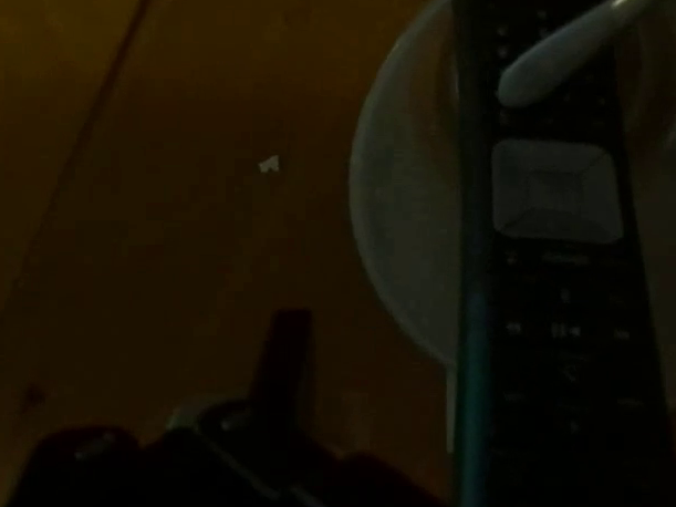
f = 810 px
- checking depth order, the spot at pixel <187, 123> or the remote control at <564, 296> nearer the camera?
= remote control at <564, 296>
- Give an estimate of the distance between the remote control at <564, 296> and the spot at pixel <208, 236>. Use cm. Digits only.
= 17.6
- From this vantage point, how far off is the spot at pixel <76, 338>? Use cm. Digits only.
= 35.8
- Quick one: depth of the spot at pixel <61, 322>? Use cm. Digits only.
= 35.5
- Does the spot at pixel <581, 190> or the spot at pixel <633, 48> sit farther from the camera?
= spot at pixel <633, 48>
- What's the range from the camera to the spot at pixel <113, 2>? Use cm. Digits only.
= 30.0
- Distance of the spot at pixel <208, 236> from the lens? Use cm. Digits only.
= 33.4
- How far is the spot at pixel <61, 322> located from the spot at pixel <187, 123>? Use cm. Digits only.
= 10.7
